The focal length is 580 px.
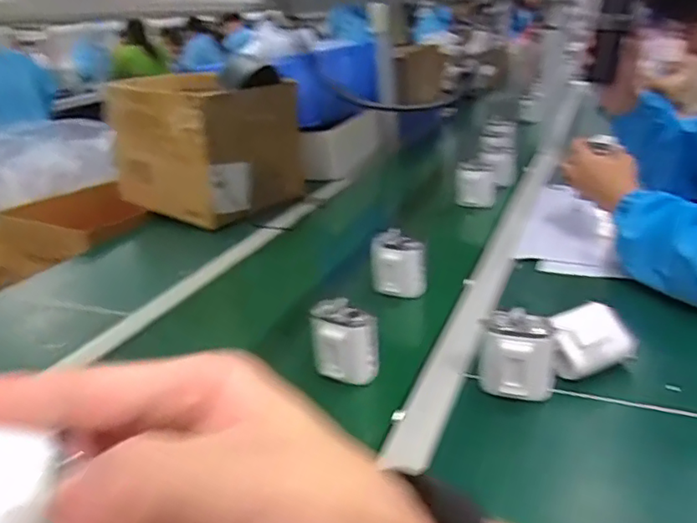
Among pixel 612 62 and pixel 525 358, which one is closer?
pixel 525 358

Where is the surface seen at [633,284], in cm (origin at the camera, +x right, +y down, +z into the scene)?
(40.1, 3.2, 82.5)

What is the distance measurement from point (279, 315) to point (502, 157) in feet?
2.005

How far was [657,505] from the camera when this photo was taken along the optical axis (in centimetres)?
54.1

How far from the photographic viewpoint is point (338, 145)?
4.758 ft

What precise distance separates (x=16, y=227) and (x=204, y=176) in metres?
0.437

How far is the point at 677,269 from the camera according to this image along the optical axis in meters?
0.734

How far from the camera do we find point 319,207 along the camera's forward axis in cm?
128.6

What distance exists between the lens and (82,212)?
4.230 feet

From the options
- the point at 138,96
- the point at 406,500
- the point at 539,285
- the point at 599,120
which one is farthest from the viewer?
the point at 599,120

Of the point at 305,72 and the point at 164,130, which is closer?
the point at 164,130

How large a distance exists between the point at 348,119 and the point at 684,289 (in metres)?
1.000

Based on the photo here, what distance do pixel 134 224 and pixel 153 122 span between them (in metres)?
0.211

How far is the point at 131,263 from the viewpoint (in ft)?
3.847

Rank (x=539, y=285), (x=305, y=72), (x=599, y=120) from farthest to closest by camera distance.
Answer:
(x=599, y=120), (x=305, y=72), (x=539, y=285)

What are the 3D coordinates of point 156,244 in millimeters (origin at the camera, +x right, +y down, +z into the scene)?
(-402, -35, 1200)

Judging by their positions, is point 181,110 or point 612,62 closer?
point 612,62

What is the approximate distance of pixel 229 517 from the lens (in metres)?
0.151

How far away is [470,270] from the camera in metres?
1.240

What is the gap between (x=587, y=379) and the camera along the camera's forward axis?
61.6 cm

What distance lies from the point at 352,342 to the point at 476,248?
0.676 m

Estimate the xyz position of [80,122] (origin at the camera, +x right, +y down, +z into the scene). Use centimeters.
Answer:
(-73.7, -38.2, 157.8)

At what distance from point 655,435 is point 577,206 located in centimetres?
60.7
